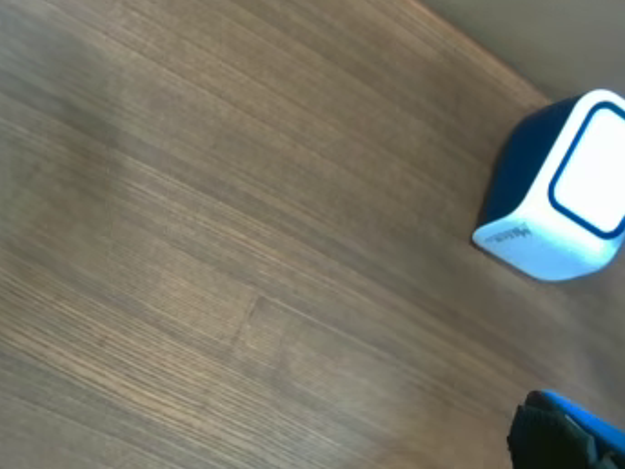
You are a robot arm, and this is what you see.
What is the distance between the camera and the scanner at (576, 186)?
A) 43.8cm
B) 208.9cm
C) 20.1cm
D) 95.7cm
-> A)
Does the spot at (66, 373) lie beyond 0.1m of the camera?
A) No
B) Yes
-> B)
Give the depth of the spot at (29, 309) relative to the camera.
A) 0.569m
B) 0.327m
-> B)
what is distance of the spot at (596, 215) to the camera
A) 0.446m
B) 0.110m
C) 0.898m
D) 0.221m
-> A)
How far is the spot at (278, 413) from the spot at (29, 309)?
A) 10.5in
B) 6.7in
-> B)
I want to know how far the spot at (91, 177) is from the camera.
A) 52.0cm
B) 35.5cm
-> B)
